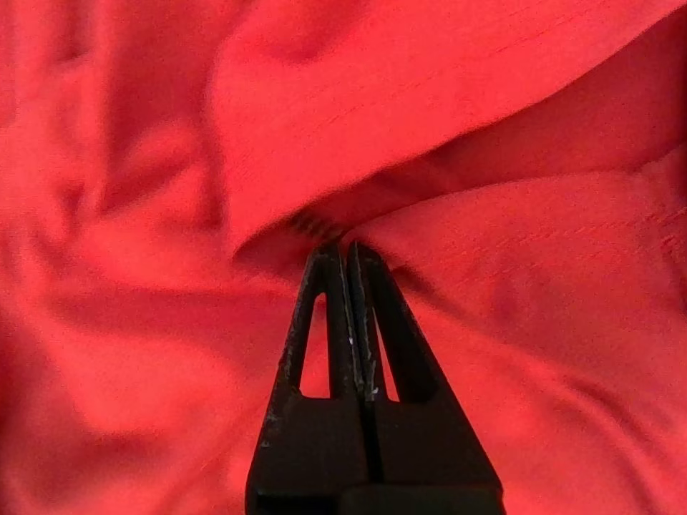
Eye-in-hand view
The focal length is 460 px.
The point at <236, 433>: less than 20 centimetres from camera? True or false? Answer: true
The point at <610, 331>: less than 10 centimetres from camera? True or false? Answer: false
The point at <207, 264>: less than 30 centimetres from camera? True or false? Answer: true
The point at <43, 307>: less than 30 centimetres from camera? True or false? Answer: true
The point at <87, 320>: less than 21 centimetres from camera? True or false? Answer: true
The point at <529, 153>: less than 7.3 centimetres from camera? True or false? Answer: false
